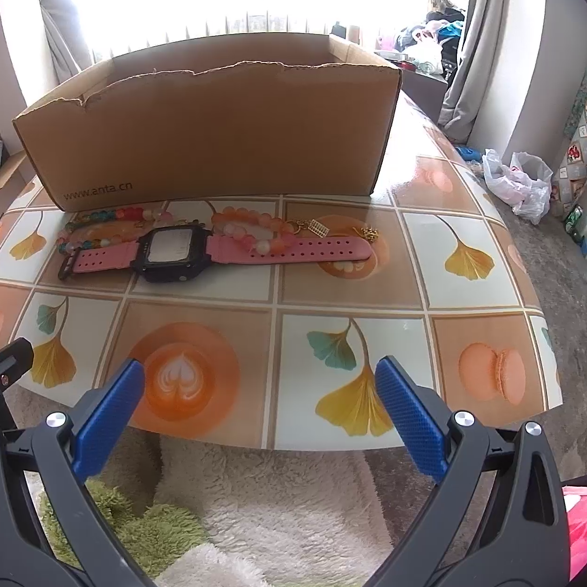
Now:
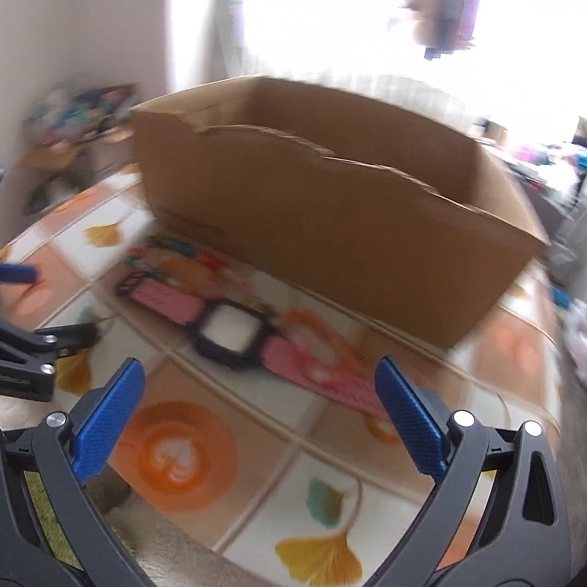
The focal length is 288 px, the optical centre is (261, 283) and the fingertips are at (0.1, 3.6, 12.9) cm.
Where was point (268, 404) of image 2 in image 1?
[233, 291]
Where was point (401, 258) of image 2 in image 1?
[286, 128]
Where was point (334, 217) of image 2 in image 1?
[218, 120]
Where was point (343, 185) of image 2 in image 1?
[216, 91]
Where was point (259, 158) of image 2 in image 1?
[139, 99]
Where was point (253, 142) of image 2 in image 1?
[131, 91]
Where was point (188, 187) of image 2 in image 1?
[87, 159]
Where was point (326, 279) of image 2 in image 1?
[233, 177]
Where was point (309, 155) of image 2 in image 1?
[180, 78]
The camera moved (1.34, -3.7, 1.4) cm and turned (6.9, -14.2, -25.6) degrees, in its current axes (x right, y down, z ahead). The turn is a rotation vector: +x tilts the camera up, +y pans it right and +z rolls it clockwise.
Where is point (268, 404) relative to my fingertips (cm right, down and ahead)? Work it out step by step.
In image 1: (233, 291)
Lens distortion: too large to triangulate
Depth ≈ 13.3 cm
Right of the camera ≈ 0.4 cm
Down from the camera ≈ 5.9 cm
From the fingertips = (right, down, depth) - fingertips = (0.4, 5.9, 13.3) - (0.1, 3.6, 12.9) = (0.3, 2.3, 0.4) cm
Between the fingers? no
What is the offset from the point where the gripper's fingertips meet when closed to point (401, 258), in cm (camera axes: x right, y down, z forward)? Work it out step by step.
In image 1: (286, 128)
Lens distortion: too large to triangulate
Depth ≈ 12.8 cm
Right of the camera ≈ 6.8 cm
Down from the camera ≈ -1.2 cm
From the fingertips = (right, down, depth) - fingertips = (6.8, -1.2, 12.8) - (0.1, 3.6, 12.9) = (6.7, -4.8, -0.1) cm
Between the fingers? no
